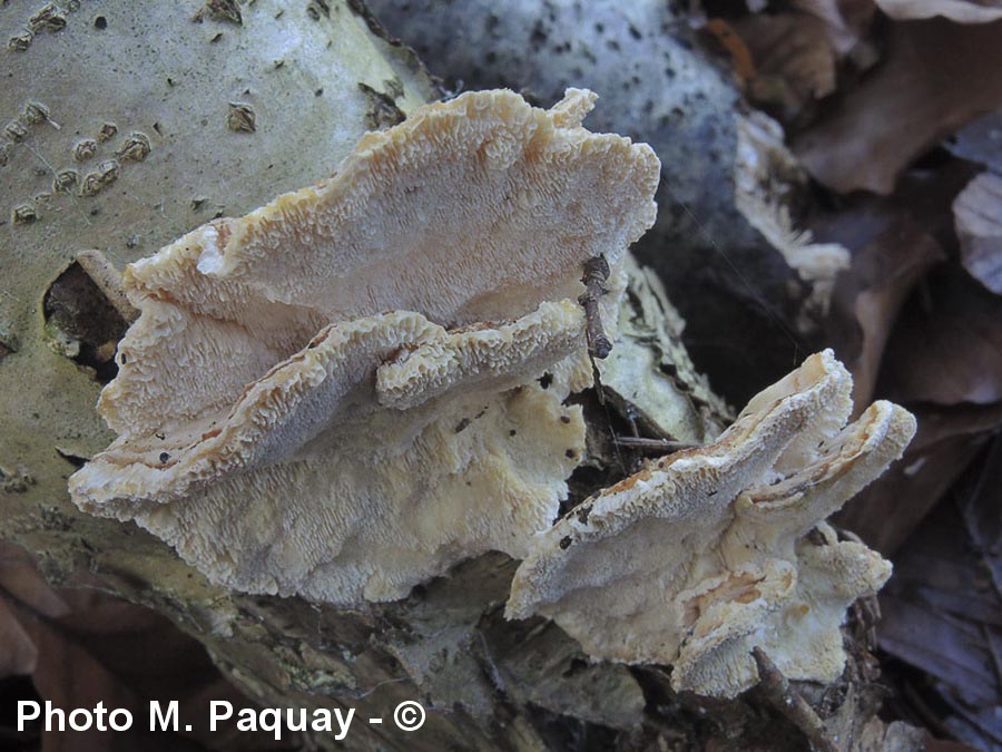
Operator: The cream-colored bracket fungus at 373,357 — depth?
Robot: 16.7 centimeters
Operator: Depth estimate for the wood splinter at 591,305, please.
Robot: 18.5 centimeters
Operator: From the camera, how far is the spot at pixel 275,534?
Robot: 19.3 centimeters
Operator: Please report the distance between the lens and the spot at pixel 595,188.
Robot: 17.5 centimeters
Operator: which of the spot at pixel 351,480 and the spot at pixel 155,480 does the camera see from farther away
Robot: The spot at pixel 351,480
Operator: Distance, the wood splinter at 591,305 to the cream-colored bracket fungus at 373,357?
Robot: 3.7 centimeters
